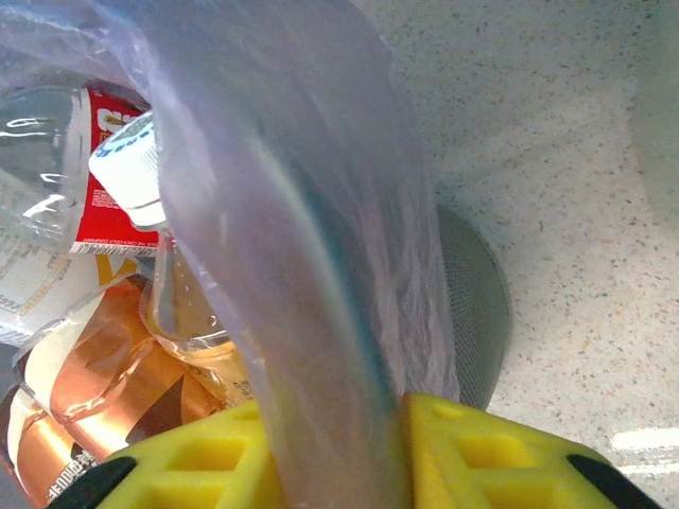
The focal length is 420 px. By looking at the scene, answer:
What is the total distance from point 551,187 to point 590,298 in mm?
87

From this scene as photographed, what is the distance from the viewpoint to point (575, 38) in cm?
30.4

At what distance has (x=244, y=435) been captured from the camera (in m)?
0.070

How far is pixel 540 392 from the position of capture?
0.317 metres

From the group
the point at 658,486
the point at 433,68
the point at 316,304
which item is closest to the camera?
the point at 316,304

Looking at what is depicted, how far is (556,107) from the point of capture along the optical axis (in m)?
0.310

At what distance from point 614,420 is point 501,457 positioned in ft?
0.948

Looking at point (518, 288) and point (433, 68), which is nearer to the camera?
point (518, 288)

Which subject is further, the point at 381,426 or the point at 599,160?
the point at 599,160

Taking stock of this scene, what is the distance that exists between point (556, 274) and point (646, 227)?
0.212 feet

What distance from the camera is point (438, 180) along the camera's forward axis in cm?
35.7

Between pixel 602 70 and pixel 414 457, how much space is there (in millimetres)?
329

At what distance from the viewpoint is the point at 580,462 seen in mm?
61

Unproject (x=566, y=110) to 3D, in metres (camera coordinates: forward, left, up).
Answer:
(0.307, -0.168, 0.110)

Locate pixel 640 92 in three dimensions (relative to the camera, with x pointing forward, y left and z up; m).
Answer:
(0.284, -0.207, 0.115)

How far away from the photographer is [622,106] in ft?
0.949

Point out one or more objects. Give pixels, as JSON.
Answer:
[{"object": "bin", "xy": [472, 308]}]

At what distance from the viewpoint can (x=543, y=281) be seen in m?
0.315
